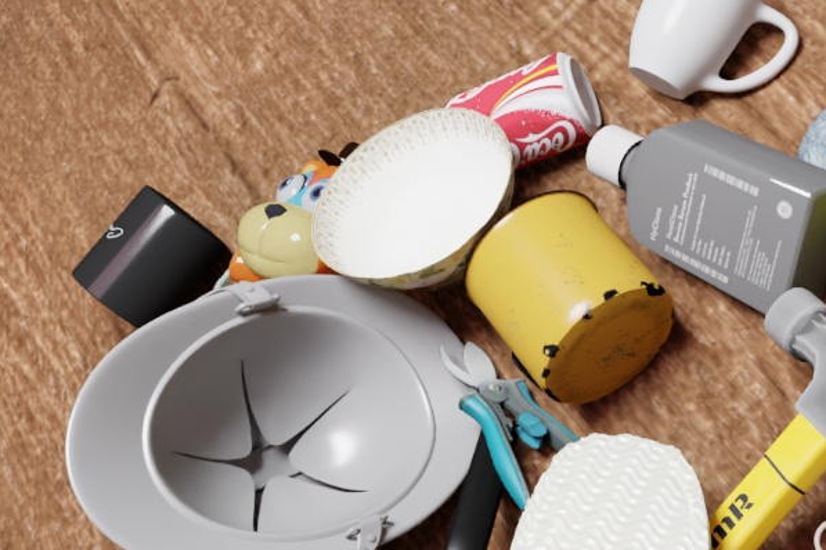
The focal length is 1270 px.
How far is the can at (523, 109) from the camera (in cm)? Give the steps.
Edges: (447, 107), (567, 54)
Real size ~ 9.1 cm
Size in the image = sqrt((567 - 447)**2 + (107 - 54)**2) = 131 px
Distance = focal length * real size / size in the image = 1270 * 9.1 / 131 = 88.2 cm
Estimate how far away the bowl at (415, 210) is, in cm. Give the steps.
Edges: (317, 203), (510, 203)
Real size ~ 12.7 cm
Size in the image = 510 - 317 = 193 px
Distance = focal length * real size / size in the image = 1270 * 12.7 / 193 = 83.6 cm
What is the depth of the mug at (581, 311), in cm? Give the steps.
Edges: (500, 218), (634, 377)
Real size ~ 12.9 cm
Size in the image = sqrt((634 - 500)**2 + (377 - 218)**2) = 208 px
Distance = focal length * real size / size in the image = 1270 * 12.9 / 208 = 78.8 cm
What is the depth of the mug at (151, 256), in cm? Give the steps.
Edges: (197, 219), (116, 315)
Real size ~ 9.7 cm
Size in the image = sqrt((197 - 116)**2 + (315 - 219)**2) = 126 px
Distance = focal length * real size / size in the image = 1270 * 9.7 / 126 = 97.8 cm
